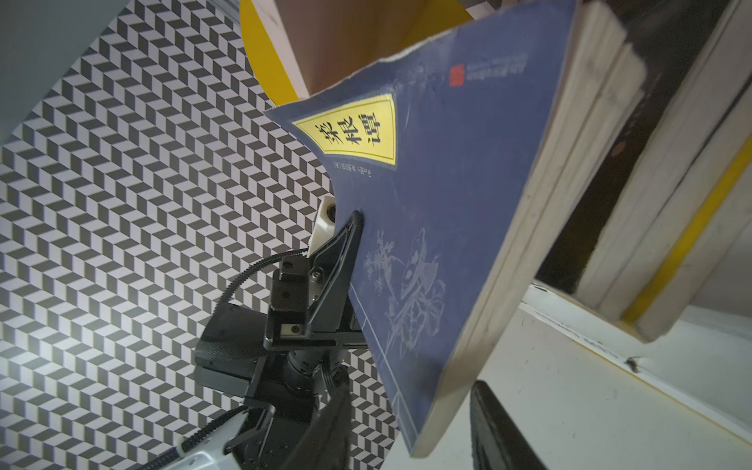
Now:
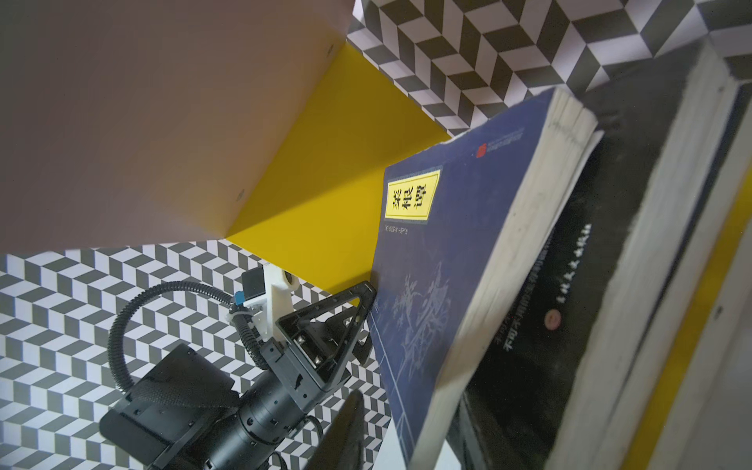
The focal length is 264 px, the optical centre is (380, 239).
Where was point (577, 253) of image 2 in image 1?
moved
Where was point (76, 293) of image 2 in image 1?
[203, 213]
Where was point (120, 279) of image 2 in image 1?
[231, 206]
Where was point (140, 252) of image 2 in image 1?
[246, 186]
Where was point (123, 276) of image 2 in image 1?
[234, 205]
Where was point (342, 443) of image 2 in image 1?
on the gripper
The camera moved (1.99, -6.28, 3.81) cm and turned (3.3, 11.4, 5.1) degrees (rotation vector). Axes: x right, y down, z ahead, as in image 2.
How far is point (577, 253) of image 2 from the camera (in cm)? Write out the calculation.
Same point in image 1: it moved, so can't triangulate
Depth ≈ 8.4 cm
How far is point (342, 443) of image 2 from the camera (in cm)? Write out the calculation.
Same point in image 1: it moves with the camera, so can't triangulate
Depth ≈ 6.5 cm
